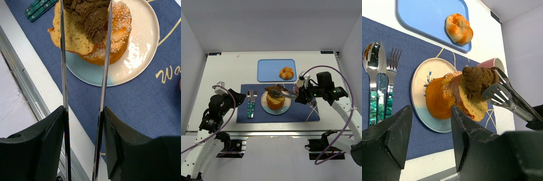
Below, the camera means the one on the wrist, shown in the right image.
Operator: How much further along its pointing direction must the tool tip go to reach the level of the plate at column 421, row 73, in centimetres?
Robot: 19.5 cm
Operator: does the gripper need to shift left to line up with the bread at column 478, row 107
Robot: nope
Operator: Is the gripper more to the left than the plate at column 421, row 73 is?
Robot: nope
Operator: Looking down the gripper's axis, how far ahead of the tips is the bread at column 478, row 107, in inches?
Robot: 4.0 in
